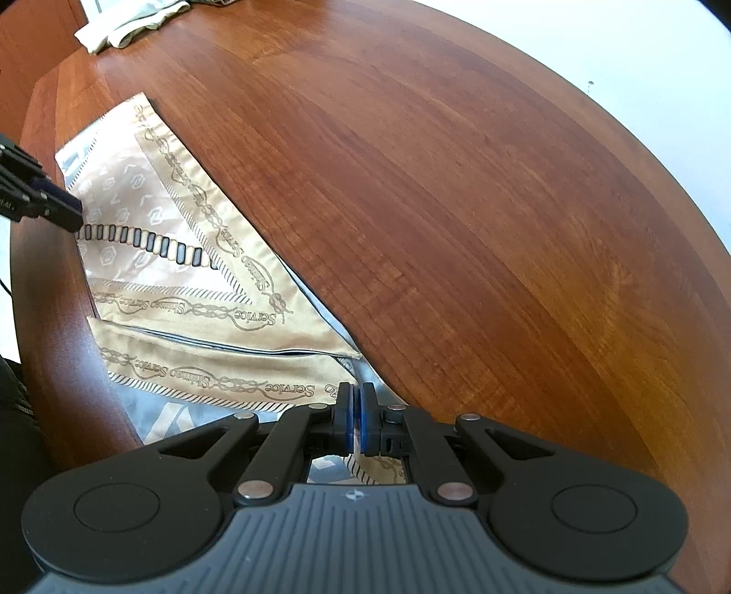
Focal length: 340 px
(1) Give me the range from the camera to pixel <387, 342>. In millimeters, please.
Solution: 220 mm
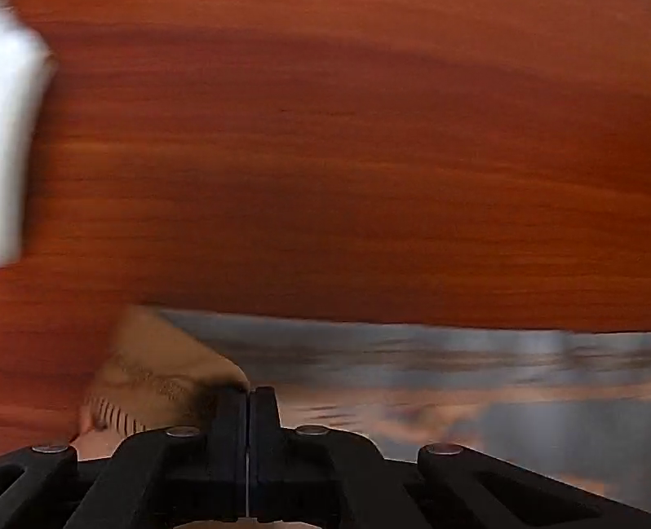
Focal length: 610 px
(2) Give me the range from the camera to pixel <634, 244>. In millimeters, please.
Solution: 265 mm
